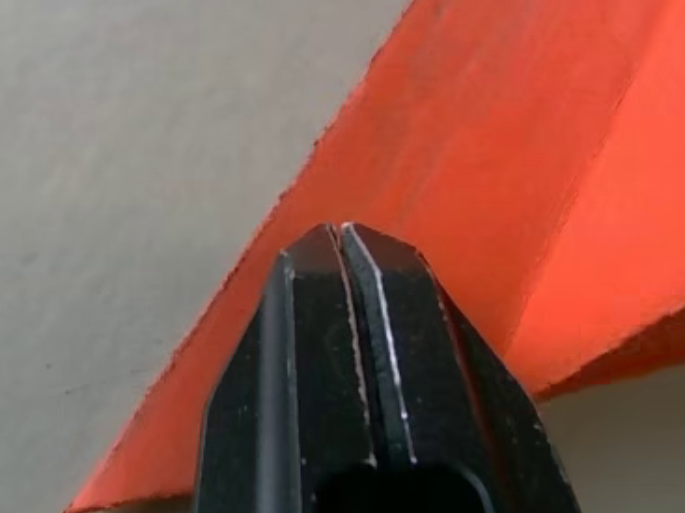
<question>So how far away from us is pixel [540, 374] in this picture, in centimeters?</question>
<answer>9.5</answer>
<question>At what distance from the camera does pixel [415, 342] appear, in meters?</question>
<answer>0.068</answer>
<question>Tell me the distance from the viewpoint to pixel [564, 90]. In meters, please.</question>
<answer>0.118</answer>
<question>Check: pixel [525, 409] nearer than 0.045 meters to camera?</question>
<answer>No</answer>
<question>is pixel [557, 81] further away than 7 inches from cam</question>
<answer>No</answer>
